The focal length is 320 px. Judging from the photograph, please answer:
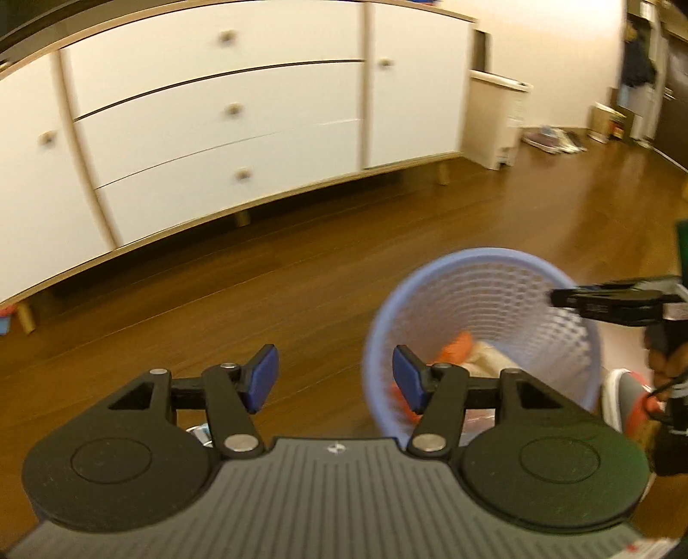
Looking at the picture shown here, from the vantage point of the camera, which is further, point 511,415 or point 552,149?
point 552,149

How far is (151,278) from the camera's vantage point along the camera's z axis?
618 mm

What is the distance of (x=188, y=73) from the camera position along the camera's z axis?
38.3cm

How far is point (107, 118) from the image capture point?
0.345 m

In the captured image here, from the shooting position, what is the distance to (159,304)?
1.850 ft

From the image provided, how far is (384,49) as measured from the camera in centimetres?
53.6

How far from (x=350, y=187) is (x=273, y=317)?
0.534m

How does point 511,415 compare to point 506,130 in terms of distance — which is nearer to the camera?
point 511,415

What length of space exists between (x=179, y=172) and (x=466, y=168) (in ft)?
3.233

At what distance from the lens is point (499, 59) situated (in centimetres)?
97.6

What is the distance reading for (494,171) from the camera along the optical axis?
1.084 m

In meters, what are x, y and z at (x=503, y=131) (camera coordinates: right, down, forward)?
(0.573, -0.565, 0.966)

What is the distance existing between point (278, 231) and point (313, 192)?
0.213 meters

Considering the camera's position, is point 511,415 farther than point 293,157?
No

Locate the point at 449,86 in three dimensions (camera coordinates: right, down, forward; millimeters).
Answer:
(267, -518, 683)

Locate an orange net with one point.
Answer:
(455,351)

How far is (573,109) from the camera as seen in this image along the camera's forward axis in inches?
55.08

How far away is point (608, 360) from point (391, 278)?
492mm
